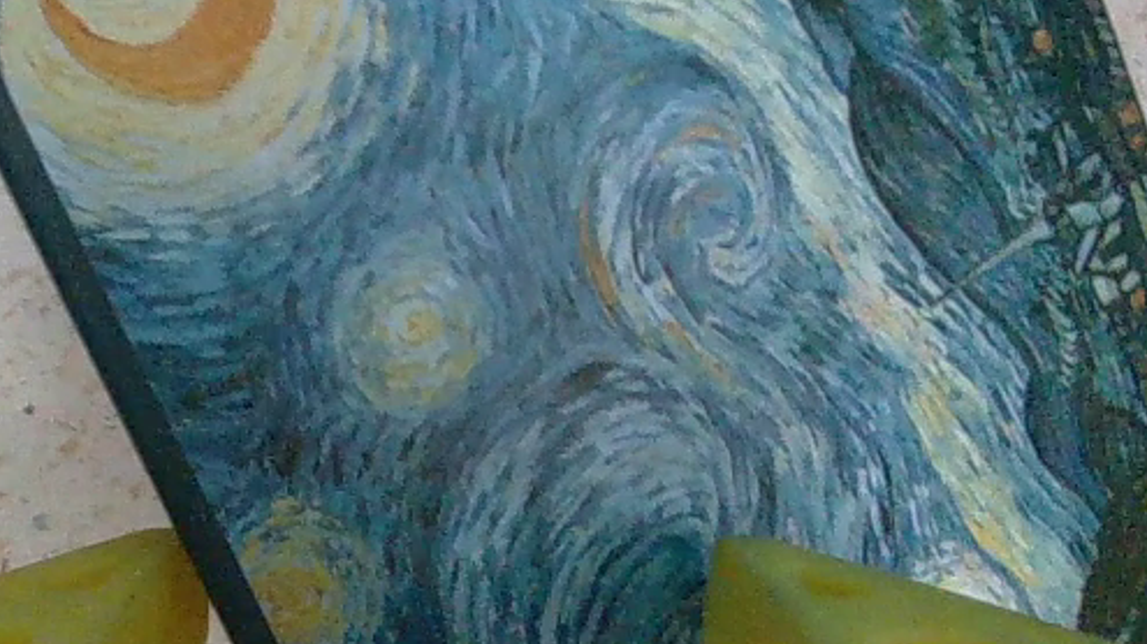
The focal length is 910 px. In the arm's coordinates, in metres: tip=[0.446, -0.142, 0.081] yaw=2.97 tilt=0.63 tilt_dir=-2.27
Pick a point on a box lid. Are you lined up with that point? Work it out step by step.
Box lid: at (580, 232)
Where the gripper would land if it went straight down: (452, 582)
Offset right in the image: about 0.010 m
Offset up in the image: about 0.035 m
Image right, in the arm's axes = (cos(yaw), sin(yaw)) = (cos(2.97), sin(2.97)) = (-0.985, 0.171)
Image up, in the arm's axes = (-sin(yaw), cos(yaw)) = (-0.171, -0.985)
Move = offset right * image right + offset up * image up = 0.010 * (-0.985, 0.171) + 0.035 * (-0.171, -0.985) = (-0.016, -0.033) m
Goal = tip + move = (0.446, -0.142) + (-0.016, -0.033) = (0.430, -0.175) m
Length of the move = sqrt((-0.016)^2 + (-0.033)^2) = 0.037 m
Lined up (within 0.02 m)? 0.037 >= 0.02, so no
